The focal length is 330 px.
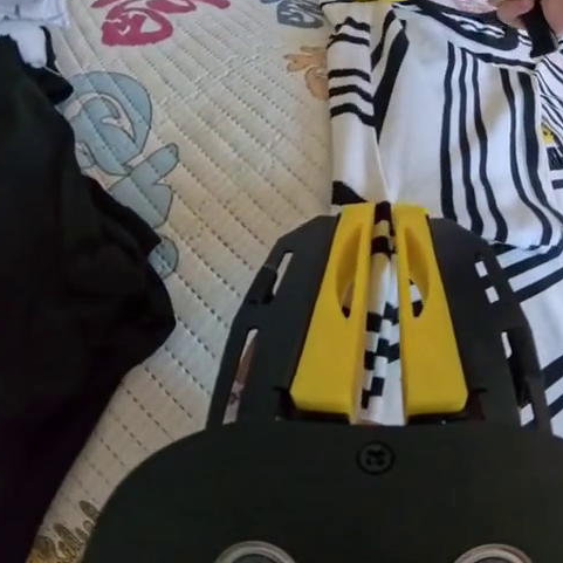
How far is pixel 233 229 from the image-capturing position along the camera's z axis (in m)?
0.160

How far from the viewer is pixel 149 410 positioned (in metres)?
0.138

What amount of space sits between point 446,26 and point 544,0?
0.122 m

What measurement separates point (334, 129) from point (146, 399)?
0.547 ft

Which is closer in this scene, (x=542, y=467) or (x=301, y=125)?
(x=542, y=467)

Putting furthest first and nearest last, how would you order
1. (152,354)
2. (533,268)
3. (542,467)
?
(533,268) → (152,354) → (542,467)

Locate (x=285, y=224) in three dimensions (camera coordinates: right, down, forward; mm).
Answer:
(1, -28, 162)

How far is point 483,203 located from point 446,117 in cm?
7.2

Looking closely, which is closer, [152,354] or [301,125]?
[152,354]

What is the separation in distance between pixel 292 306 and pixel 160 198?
0.354 feet

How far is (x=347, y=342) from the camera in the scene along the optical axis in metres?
0.077

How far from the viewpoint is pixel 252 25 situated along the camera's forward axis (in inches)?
7.88

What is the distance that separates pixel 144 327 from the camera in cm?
12.6

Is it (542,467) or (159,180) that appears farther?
(159,180)

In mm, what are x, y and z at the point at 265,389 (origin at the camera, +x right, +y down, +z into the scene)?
(-4, 24, 74)

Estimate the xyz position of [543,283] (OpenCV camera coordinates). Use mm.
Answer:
(160, 10, 162)

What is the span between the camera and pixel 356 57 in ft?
0.586

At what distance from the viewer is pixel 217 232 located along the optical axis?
0.159 m

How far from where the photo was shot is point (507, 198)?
17.1 centimetres

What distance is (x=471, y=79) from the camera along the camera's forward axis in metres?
0.201

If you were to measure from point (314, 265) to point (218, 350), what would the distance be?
0.072 meters

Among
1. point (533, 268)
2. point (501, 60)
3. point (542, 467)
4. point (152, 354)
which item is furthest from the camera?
point (501, 60)

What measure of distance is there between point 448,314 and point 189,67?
20.8 centimetres
